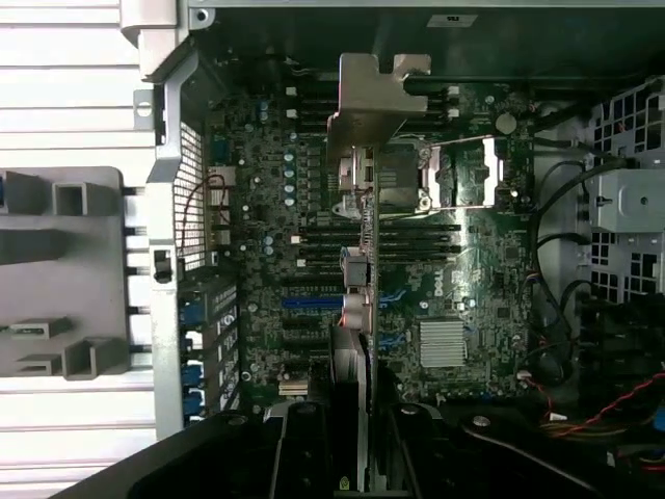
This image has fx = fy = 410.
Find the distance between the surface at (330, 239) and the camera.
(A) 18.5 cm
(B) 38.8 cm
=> B
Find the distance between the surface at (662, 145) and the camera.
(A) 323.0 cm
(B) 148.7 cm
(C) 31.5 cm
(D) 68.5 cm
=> C
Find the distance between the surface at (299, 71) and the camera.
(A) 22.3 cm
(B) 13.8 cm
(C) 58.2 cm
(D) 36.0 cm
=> D
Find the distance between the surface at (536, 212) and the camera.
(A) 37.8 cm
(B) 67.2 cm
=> A
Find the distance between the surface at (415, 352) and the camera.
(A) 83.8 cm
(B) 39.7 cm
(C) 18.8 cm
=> B
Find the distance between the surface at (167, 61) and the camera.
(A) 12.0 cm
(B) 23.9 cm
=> B
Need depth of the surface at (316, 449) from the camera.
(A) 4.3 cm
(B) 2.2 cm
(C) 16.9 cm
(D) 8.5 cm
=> D
